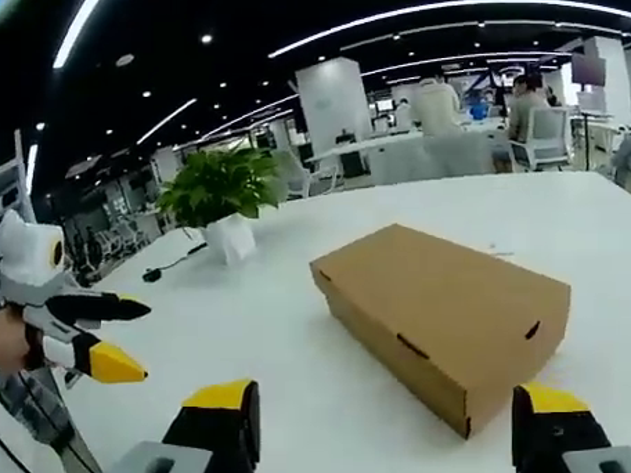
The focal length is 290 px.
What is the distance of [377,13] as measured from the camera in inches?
121.42

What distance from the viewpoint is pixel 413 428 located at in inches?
8.78

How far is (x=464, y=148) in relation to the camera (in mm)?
2577

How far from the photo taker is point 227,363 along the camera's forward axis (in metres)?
0.409

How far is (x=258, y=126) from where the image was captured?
5849 mm

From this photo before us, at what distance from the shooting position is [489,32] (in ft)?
12.619

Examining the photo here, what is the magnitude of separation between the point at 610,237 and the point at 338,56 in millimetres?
5694

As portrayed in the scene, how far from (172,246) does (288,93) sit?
5.088 meters

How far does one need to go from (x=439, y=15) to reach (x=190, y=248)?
4833 mm

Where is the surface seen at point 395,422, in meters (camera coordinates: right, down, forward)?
(0.070, 0.182, 0.236)

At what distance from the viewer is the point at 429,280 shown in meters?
0.285

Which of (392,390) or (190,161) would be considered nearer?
(392,390)

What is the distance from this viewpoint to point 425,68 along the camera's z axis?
5.215m

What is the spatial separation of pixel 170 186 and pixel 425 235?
69.2 centimetres

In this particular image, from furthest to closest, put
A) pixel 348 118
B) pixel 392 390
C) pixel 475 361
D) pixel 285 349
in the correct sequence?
pixel 348 118, pixel 285 349, pixel 392 390, pixel 475 361

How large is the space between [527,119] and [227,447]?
107.87 inches

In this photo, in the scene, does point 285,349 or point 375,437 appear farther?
point 285,349

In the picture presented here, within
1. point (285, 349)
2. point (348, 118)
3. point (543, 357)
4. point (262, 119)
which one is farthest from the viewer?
point (262, 119)

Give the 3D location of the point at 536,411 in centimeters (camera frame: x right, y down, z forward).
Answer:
(6.9, 5.7, 6.1)

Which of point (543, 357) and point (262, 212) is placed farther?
point (262, 212)

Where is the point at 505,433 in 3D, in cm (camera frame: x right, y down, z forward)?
(16.0, 17.6, 17.4)

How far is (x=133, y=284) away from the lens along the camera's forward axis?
3.259 feet

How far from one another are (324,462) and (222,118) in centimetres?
668.2
